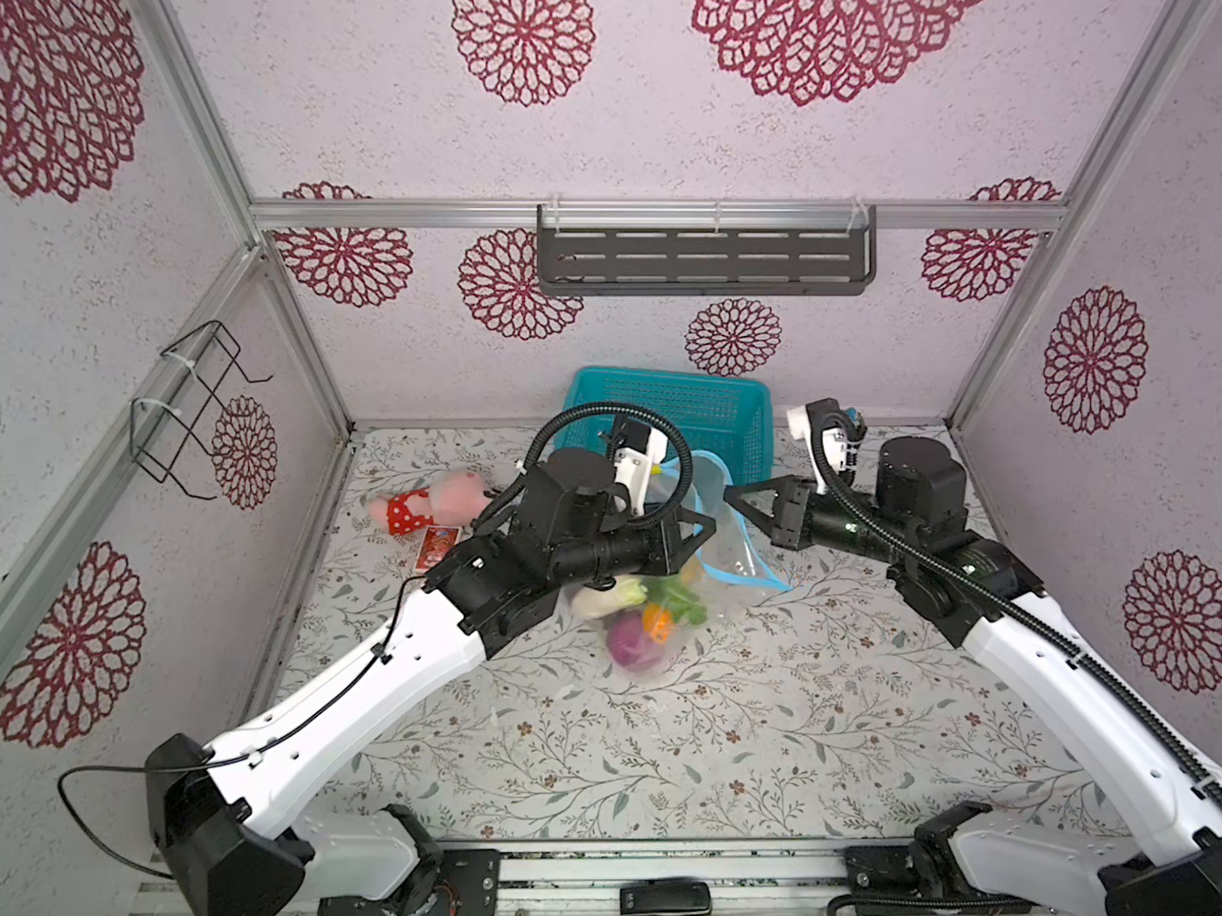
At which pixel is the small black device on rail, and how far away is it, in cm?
(642, 897), 72.3 cm
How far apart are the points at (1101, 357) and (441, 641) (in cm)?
97.6
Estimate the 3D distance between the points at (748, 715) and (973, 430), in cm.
75.3
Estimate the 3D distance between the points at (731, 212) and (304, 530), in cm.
87.9
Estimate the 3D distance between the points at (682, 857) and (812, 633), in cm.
36.0
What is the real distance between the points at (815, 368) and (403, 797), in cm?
95.4
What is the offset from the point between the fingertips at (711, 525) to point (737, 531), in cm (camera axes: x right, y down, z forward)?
3.1, 0.8, 2.2
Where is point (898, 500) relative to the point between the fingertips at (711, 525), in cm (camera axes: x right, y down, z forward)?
14.4, -2.8, -11.5
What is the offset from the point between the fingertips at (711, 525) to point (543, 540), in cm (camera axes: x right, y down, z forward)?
-15.3, 0.2, -16.2
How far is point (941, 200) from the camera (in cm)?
95.0
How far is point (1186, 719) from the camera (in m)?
0.79
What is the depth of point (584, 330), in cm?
112.9
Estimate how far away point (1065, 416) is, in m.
1.00
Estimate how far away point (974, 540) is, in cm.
55.7
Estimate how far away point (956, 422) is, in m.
1.26
